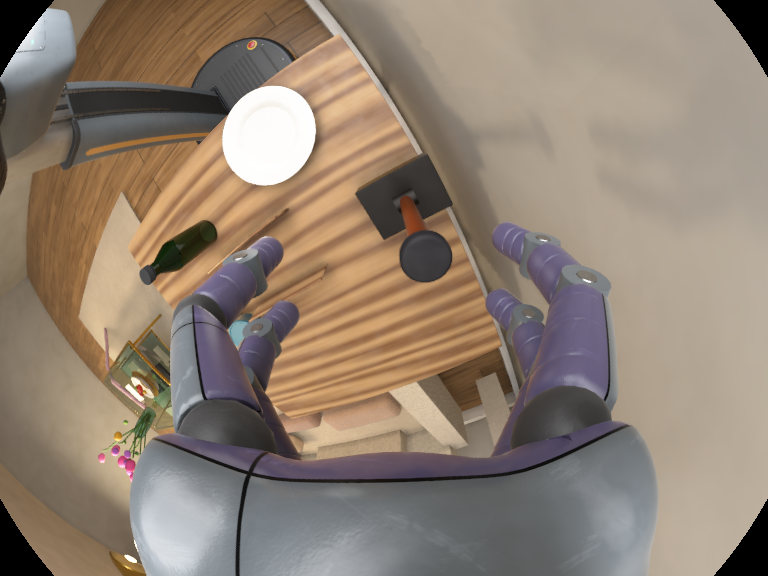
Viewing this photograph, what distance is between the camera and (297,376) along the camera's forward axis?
75.1 centimetres

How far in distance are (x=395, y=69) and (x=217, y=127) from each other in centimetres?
50.1

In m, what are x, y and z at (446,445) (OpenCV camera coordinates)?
(0.400, 1.009, 1.452)

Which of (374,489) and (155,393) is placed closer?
(374,489)

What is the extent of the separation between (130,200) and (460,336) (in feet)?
7.377

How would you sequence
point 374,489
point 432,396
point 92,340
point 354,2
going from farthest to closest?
point 92,340, point 432,396, point 354,2, point 374,489

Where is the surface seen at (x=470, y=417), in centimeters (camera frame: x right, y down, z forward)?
(81.2, 121.5, 218.2)

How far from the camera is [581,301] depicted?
2.45 inches

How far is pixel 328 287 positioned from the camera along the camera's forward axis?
58.9 centimetres

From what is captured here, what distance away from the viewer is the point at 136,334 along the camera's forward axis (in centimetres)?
185.5

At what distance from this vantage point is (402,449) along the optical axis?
4.950 feet

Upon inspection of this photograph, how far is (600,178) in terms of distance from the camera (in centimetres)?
14.4

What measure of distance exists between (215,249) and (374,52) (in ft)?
2.610

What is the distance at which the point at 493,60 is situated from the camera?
0.177 meters

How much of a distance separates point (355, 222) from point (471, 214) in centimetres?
48.1

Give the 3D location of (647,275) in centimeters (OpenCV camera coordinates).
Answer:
(20.1, -1.0, 13.0)

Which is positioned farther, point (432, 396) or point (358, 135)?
point (432, 396)

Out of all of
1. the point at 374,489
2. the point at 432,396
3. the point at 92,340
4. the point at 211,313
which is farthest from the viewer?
the point at 92,340

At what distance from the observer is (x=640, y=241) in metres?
0.126

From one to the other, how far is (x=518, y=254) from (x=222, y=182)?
571mm

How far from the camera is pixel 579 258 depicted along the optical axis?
24.3 cm

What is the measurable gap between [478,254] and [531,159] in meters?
0.946

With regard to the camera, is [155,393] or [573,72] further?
[155,393]
